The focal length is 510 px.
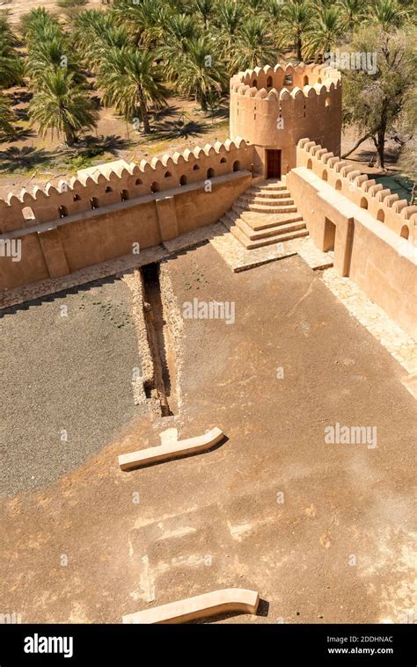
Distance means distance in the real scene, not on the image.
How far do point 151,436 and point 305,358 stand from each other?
5367mm

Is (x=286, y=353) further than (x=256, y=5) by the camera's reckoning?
No

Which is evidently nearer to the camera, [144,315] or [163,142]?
[144,315]

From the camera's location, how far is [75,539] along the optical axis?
1197 centimetres

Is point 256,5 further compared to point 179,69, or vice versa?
point 256,5

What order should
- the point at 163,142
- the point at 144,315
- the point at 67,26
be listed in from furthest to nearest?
the point at 67,26 > the point at 163,142 > the point at 144,315

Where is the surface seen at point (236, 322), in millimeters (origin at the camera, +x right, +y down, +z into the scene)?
(983, -406, 18156)

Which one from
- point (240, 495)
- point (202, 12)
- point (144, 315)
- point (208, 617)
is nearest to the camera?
point (208, 617)

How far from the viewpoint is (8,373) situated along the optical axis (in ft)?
55.0

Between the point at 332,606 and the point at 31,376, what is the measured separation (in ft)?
36.6

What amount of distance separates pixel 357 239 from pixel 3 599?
14823 mm

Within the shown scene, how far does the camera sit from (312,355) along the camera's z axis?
16125 mm

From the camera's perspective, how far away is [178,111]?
128 ft

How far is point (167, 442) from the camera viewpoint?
45.7ft

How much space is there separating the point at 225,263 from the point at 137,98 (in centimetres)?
1872

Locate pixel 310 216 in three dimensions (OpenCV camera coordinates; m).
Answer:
(4.16, -4.75, 20.80)

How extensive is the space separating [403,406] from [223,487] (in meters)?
5.49

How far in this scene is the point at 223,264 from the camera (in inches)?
824

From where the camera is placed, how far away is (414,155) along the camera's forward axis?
971 inches

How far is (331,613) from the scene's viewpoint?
401 inches

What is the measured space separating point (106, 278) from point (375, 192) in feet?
35.7

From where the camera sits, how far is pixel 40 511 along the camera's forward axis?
12719mm

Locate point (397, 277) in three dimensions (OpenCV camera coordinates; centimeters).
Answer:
(598, -178, 1622)
